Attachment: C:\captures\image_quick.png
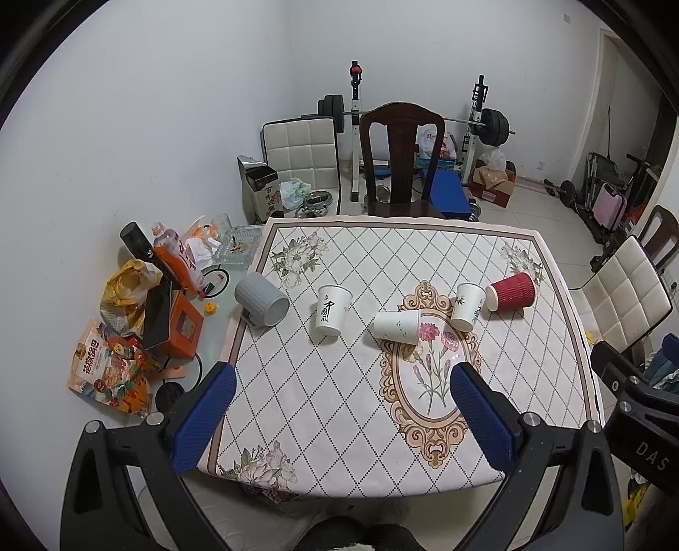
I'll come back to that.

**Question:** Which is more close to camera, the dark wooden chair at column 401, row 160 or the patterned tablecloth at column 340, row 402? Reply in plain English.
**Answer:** In the depth comparison of the dark wooden chair at column 401, row 160 and the patterned tablecloth at column 340, row 402, the closer one is the patterned tablecloth.

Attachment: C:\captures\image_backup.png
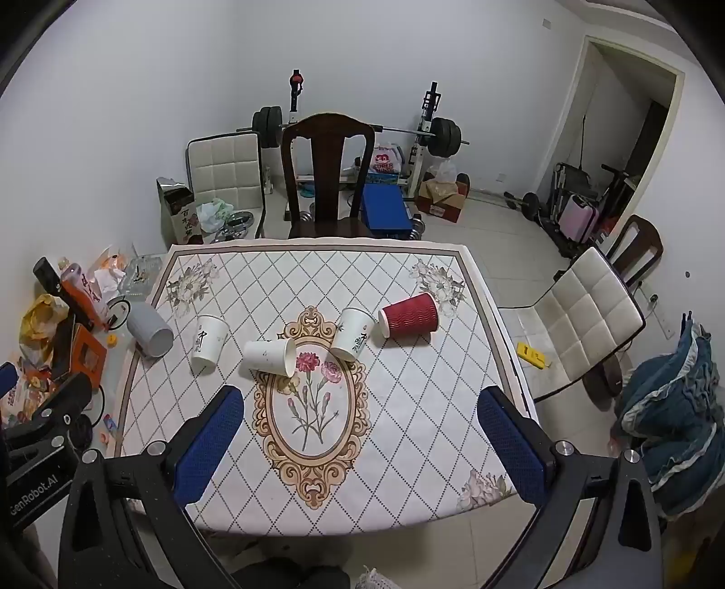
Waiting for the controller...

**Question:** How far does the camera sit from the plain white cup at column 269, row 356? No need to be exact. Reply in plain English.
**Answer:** The camera is separated from the plain white cup at column 269, row 356 by 47 centimeters.

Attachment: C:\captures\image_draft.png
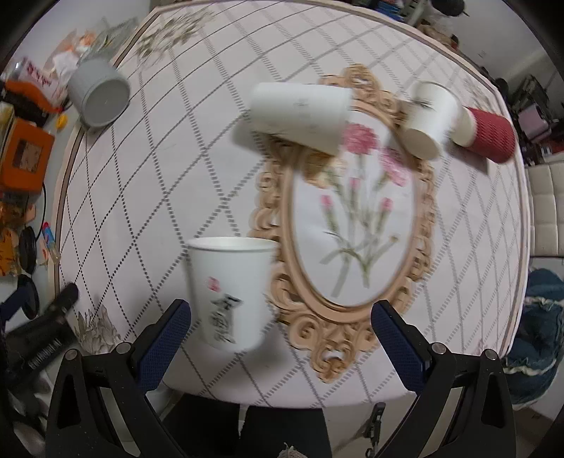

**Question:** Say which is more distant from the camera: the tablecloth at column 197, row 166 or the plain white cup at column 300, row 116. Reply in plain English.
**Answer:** Of the tablecloth at column 197, row 166 and the plain white cup at column 300, row 116, the more remote from the camera is the tablecloth.

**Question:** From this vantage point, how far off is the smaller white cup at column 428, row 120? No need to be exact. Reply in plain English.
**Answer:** The smaller white cup at column 428, row 120 appears at a camera distance of 17 centimeters.

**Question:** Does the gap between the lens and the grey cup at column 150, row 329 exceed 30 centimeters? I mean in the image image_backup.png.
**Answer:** yes

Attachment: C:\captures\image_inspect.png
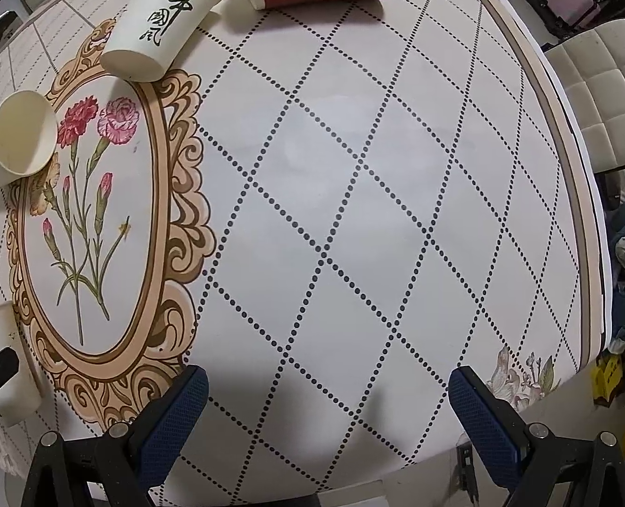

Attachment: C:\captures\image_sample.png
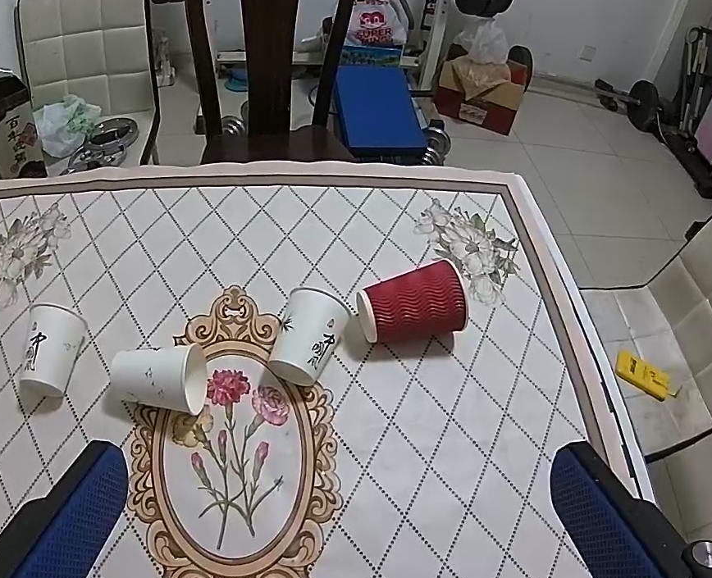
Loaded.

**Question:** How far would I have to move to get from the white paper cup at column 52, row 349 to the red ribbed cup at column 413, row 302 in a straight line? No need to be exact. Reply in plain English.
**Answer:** The distance from the white paper cup at column 52, row 349 to the red ribbed cup at column 413, row 302 is 39 centimeters.

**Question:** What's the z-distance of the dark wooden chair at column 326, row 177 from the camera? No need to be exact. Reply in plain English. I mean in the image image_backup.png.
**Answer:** The estimated depth of the dark wooden chair at column 326, row 177 from the camera is 120 centimeters.

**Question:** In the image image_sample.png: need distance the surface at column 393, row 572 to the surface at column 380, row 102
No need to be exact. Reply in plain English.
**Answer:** The distance separating the surface at column 393, row 572 and the surface at column 380, row 102 is roughly 167 centimeters.

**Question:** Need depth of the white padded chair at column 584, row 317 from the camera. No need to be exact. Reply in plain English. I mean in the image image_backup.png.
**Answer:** The white padded chair at column 584, row 317 is at a depth of 83 centimeters.

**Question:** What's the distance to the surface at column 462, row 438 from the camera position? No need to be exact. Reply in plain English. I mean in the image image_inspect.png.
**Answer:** Seen from the camera, the surface at column 462, row 438 lies at a depth of 17 centimeters.

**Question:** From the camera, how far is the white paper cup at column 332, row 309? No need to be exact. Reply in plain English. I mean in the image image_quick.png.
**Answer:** The range from the camera to the white paper cup at column 332, row 309 is 51 centimeters.

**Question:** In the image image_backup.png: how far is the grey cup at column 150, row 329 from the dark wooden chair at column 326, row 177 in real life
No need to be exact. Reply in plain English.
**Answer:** Taking depth into account, the dark wooden chair at column 326, row 177 and the grey cup at column 150, row 329 are 103 centimeters apart.

